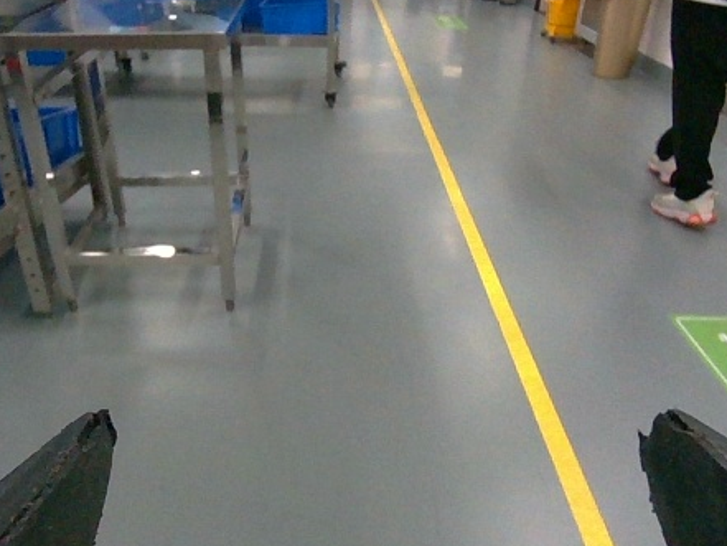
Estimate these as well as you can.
Question: From the camera, how far is the spot at 15,531?
Answer: Around 0.07 meters

Question: How much farther from the camera is the spot at 84,76 than the spot at 220,216?
Answer: Around 0.32 meters

Question: In this picture, how far from the camera is the spot at 81,150?
Answer: Around 2.36 meters

Question: Using depth, how far is the spot at 220,216 from the spot at 670,446?
Answer: Around 1.71 meters

Question: Which object, the spot at 645,404 or the spot at 670,446, has more distance to the camera?
Answer: The spot at 645,404

Question: The spot at 112,223 — depth?
Answer: Around 2.35 meters

Question: If you measured straight from the spot at 81,150 to the spot at 15,531 with a ruler, what would you get?
Answer: Around 2.55 meters

